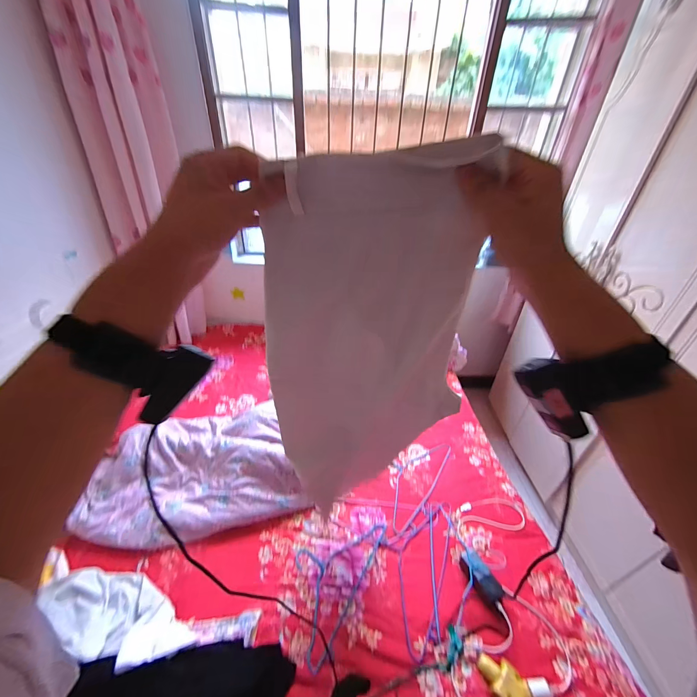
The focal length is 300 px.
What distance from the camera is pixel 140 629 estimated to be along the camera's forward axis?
2.258 ft

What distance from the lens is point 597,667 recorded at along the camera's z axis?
724 millimetres

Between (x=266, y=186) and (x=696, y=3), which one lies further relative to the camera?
(x=696, y=3)

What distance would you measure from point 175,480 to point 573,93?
2306 mm

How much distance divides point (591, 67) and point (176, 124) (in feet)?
6.022

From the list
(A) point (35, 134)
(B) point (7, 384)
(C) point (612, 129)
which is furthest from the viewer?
(C) point (612, 129)

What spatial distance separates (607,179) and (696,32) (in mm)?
575

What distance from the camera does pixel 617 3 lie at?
1161 millimetres

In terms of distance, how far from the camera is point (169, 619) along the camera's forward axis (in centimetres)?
72.1

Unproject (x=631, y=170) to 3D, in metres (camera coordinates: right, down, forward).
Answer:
(1.512, -0.951, 1.628)

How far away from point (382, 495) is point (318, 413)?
72.2 cm

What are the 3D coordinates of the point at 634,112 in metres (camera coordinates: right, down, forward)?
(1.424, -1.174, 1.515)

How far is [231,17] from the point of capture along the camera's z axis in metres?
1.341

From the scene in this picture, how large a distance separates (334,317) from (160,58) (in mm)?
1693

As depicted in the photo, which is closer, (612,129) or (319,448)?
(319,448)

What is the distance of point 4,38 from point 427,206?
1.729 meters

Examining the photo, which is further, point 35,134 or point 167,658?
point 35,134

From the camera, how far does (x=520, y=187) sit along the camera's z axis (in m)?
0.254

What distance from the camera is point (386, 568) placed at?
35.49 inches

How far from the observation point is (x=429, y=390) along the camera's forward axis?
1.631 ft

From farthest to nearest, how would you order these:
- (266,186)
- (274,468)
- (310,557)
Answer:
(274,468) > (310,557) > (266,186)

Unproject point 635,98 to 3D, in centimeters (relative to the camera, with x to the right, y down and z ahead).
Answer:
(140.7, -122.5, 149.3)

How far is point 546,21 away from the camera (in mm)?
1404
